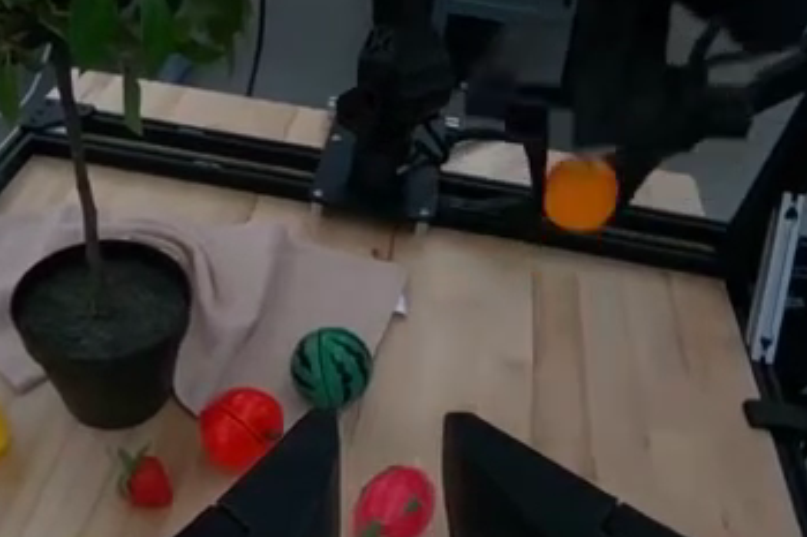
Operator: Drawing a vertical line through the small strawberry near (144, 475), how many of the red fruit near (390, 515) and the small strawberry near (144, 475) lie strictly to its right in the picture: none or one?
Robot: One
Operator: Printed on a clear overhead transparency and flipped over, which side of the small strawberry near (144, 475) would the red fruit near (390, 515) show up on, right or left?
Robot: Left
